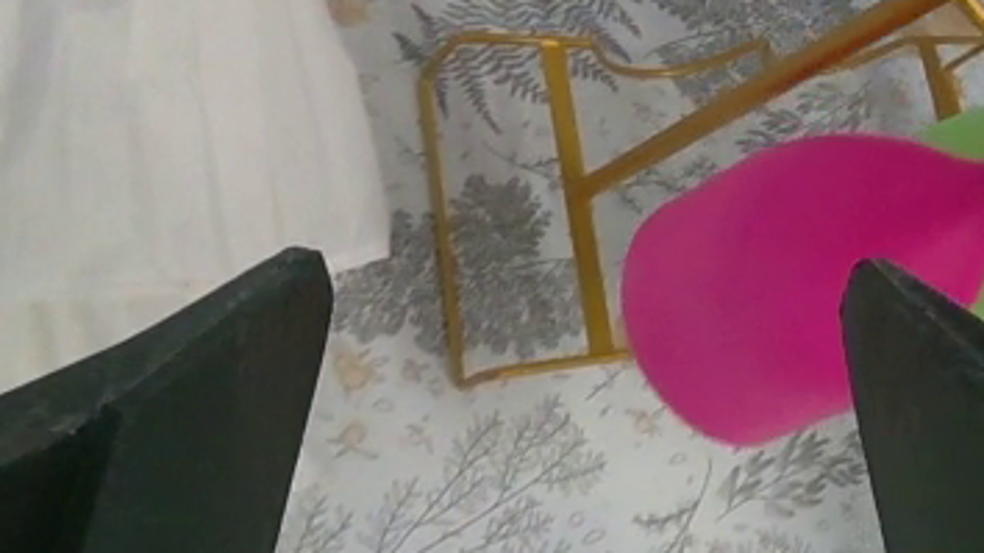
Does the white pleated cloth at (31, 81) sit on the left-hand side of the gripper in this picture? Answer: Yes.
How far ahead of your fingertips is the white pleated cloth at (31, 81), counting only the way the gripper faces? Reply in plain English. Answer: 19 centimeters in the pointing direction.
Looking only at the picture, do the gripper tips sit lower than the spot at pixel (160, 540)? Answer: No.
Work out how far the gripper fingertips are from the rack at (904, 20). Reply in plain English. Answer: Around 18 centimeters to the rack at (904, 20).
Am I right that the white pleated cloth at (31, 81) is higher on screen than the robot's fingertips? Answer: Yes.
